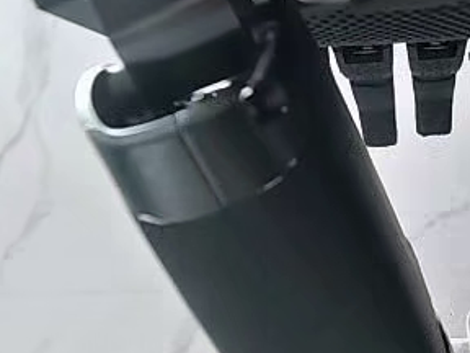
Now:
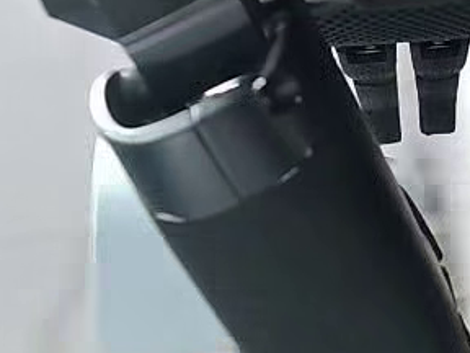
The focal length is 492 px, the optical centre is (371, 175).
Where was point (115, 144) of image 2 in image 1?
on the gripper
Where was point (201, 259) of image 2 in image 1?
on the gripper
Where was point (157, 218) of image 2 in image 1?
on the gripper
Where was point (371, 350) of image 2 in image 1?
on the gripper
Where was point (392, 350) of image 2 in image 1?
on the gripper
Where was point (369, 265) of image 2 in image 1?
on the gripper
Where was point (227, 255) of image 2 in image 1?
on the gripper
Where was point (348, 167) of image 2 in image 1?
on the gripper
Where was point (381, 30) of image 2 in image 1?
on the gripper
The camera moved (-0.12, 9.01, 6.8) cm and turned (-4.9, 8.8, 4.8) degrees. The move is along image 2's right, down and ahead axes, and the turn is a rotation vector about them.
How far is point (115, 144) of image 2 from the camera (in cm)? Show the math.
In image 1: it moves with the camera, so can't triangulate
Depth ≈ 5.8 cm
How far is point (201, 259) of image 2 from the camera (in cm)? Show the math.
In image 1: it moves with the camera, so can't triangulate
Depth ≈ 6.3 cm
